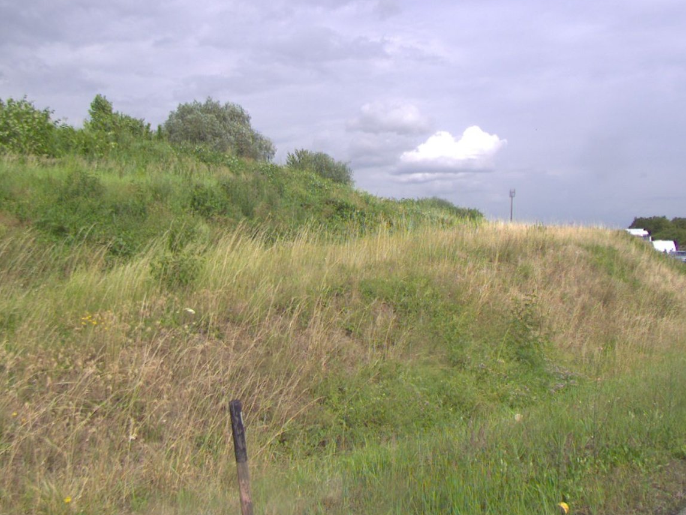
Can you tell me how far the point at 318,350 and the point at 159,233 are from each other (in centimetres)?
609

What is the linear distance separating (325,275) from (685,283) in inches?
747

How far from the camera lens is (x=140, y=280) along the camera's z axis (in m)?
7.65

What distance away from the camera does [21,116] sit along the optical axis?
1672 cm

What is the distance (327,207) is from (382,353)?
12.0 m

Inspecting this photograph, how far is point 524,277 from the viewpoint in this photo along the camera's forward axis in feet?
44.1

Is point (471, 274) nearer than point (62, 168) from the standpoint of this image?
Yes

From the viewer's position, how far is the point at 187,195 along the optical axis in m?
15.7

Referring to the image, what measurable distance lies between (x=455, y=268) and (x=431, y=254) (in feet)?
3.07

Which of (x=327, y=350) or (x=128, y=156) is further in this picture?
(x=128, y=156)

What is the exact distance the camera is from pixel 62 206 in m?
11.7

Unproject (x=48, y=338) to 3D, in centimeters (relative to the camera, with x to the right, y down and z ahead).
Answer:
(-270, 71, 527)

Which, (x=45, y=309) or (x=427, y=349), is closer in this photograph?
(x=45, y=309)

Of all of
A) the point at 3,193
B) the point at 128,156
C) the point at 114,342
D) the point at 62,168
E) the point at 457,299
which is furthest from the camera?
the point at 128,156

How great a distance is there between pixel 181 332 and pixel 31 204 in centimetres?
758

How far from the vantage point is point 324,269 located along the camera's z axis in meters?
9.26

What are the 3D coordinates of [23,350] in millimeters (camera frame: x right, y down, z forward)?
(-2842, 799, 5092)

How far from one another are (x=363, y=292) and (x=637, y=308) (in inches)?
375

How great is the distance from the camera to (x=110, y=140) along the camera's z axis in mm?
19581

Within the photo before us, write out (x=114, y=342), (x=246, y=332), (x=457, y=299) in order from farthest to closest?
(x=457, y=299) → (x=246, y=332) → (x=114, y=342)

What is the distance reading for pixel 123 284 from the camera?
724 cm

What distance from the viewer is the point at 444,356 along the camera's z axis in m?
8.49

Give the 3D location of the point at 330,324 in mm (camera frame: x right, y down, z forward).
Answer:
(-179, 843, 7788)
